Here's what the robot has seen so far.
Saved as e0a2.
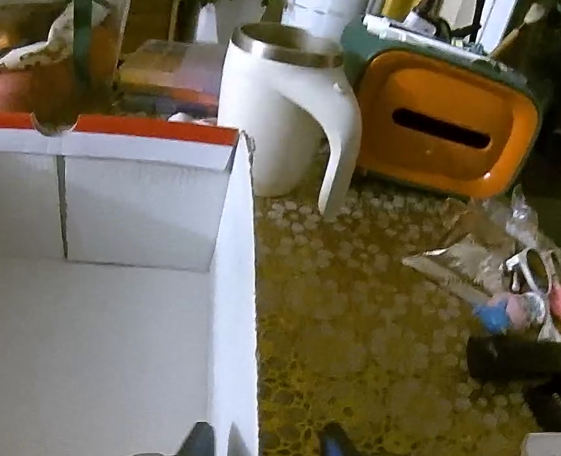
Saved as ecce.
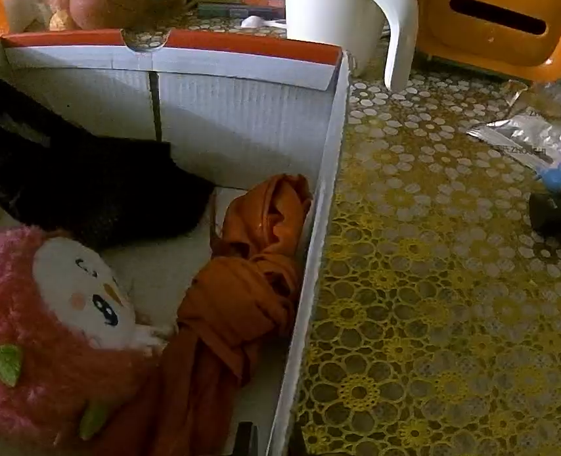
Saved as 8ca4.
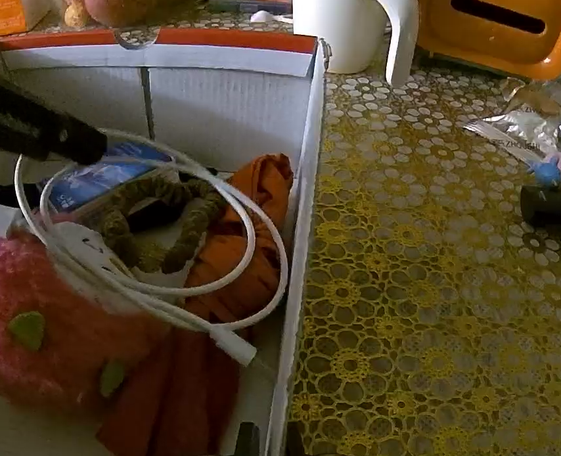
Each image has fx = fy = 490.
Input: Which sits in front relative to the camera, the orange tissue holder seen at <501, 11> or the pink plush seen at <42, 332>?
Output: The nearer one is the pink plush.
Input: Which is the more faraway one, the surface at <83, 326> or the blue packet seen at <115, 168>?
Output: The blue packet seen at <115, 168> sits farther back.
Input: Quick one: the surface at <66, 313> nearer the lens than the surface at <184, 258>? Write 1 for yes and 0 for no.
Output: 1
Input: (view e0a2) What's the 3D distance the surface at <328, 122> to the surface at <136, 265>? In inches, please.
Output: 6.5 inches or so.
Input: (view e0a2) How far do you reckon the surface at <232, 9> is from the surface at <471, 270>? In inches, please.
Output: About 57.2 inches.
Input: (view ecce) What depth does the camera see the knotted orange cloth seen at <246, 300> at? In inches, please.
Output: About 7.7 inches from the camera.
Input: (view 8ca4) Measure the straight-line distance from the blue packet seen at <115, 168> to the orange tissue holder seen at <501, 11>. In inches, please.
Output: About 15.3 inches.
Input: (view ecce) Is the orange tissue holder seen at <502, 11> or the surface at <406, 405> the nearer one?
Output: The surface at <406, 405> is closer to the camera.
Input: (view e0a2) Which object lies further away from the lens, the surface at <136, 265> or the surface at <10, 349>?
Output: the surface at <136, 265>
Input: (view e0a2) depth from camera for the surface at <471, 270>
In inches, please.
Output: Estimated at 14.6 inches.
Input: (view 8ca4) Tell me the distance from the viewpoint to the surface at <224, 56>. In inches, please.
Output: Roughly 10.6 inches.
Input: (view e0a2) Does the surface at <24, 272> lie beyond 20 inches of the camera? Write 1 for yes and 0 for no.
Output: 0
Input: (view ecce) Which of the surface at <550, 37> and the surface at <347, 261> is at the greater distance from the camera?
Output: The surface at <550, 37>, it's more distant.
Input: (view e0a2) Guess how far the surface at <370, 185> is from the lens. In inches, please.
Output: It's 18.8 inches away.
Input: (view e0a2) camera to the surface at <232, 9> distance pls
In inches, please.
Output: The depth is 61.3 inches.
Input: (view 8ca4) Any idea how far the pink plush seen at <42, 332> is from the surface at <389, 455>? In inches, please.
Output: My estimate is 6.5 inches.
